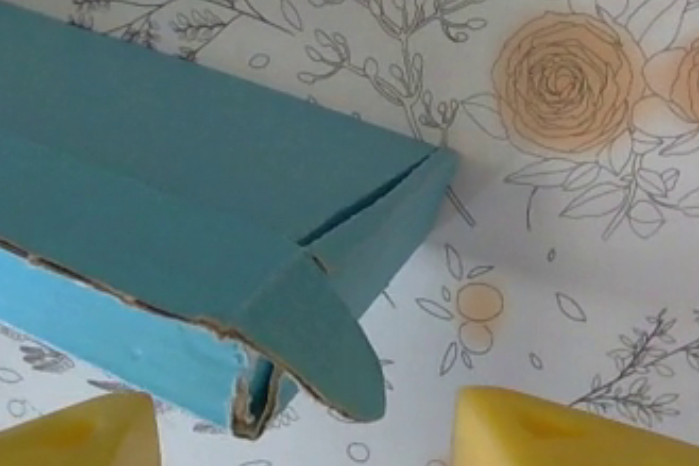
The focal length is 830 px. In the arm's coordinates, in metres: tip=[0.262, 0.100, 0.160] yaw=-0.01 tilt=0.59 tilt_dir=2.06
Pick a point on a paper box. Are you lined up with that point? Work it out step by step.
Paper box: pixel (192, 228)
Where the gripper would land: (335, 398)
Error right in the image ≈ -0.018 m
Error up in the image ≈ 0.022 m
Image right, in the arm's axes = (cos(yaw), sin(yaw)) = (cos(-0.01), sin(-0.01)) = (1.000, -0.010)
Image up, in the arm's axes = (-sin(yaw), cos(yaw)) = (0.010, 1.000)
Move = error right × image right + error up × image up = -0.018 × (1.000, -0.010) + 0.022 × (0.010, 1.000) = (-0.018, 0.022) m
New position = tip + move = (0.262, 0.100) + (-0.018, 0.022) = (0.244, 0.122) m
Distance to move = √((-0.018)² + 0.022²) = 0.028 m
Lined up (within 0.02 m)? 0.028 ≥ 0.02, so no
